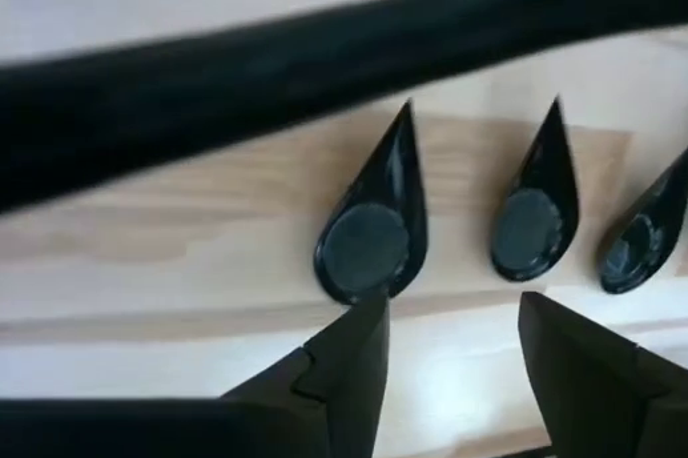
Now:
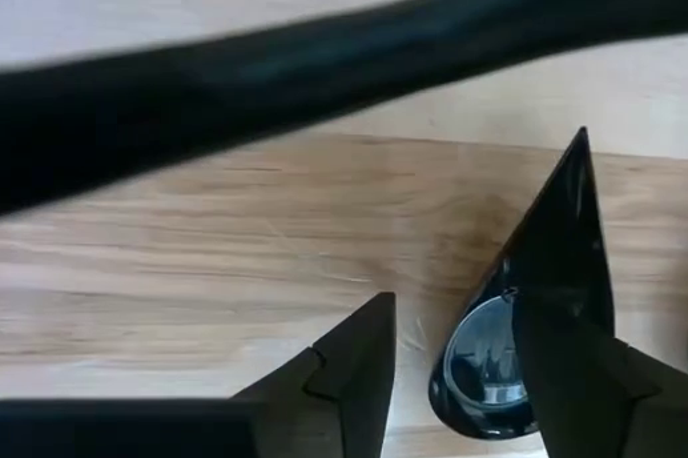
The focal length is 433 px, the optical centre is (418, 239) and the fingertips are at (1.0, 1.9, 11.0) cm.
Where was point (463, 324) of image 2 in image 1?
[336, 226]
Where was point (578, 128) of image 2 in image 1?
[403, 97]
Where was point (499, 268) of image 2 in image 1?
[356, 188]
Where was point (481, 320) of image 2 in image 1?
[347, 223]
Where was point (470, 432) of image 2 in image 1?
[343, 298]
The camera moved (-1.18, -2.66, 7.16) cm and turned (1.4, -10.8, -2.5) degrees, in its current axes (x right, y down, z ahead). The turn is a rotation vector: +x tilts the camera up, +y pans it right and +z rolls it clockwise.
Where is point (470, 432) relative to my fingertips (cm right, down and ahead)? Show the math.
Same point in image 1: (343, 298)
Lens distortion: small
Without the rotation = (343, 298) rotated by (-1.4, 10.8, 2.5) degrees = (423, 306)
Disparity in y = 306 - 432 = -126 px
Pixels from centre = 306 - 239 = 67 px
Depth = (focal length * move down - pixels from centre * move ahead) / disparity = (433 * (-2.66) - 67 * 7.16) / (-126) = (-1151.78 - 479.72) / (-126) = -1631.5 / (-126) = 12.9 cm
Right of the camera = (x - centre x) * depth / focal length = (470 - 418) * 12.9 / 433 = 1.5 cm
Down from the camera = (y - centre y) * depth / focal length = (432 - 239) * 12.9 / 433 = 5.7 cm
From the fingertips = (right, down, depth) - fingertips = (1.5, 5.7, 12.9) - (1.0, 1.9, 11.0) = (0.5, 3.8, 1.9) cm
Between the fingers? no
